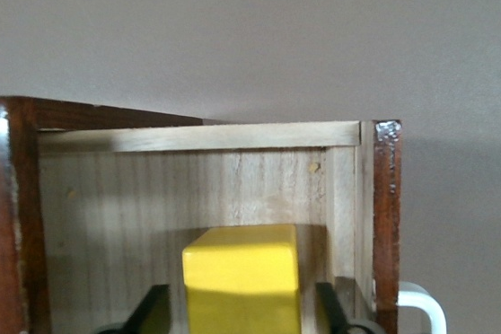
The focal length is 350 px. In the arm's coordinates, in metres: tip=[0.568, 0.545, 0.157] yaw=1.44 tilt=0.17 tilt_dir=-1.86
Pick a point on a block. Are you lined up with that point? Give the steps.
Block: at (241, 288)
Where the gripper would land: (242, 297)
Offset right in the image ≈ 0.004 m
Offset up in the image ≈ 0.012 m
Image right, in the arm's axes = (cos(yaw), sin(yaw)) = (cos(1.44), sin(1.44)) = (0.130, 0.991)
Image up, in the arm's axes = (-sin(yaw), cos(yaw)) = (-0.991, 0.130)
Move = offset right × image right + offset up × image up = 0.004 × (0.130, 0.991) + 0.012 × (-0.991, 0.130) = (-0.011, 0.006) m
Target = tip + move = (0.568, 0.545) + (-0.011, 0.006) = (0.557, 0.551) m
Length of the move = √((-0.011)² + 0.006²) = 0.013 m
Lined up (within 0.02 m)? 0.013 < 0.02, so yes
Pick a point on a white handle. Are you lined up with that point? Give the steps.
White handle: at (422, 301)
Where the gripper would land: (242, 297)
Offset right in the image ≈ 0.083 m
Offset up in the image ≈ -0.001 m
Image right, in the arm's axes = (cos(yaw), sin(yaw)) = (cos(1.44), sin(1.44)) = (0.130, 0.991)
Image up, in the arm's axes = (-sin(yaw), cos(yaw)) = (-0.991, 0.130)
Move = offset right × image right + offset up × image up = 0.083 × (0.130, 0.991) + (-0.001) × (-0.991, 0.130) = (0.012, 0.082) m
Target = tip + move = (0.568, 0.545) + (0.012, 0.082) = (0.580, 0.627) m
Length of the move = √(0.012² + 0.082²) = 0.083 m
Lined up (within 0.02 m)? 0.083 ≥ 0.02, so no
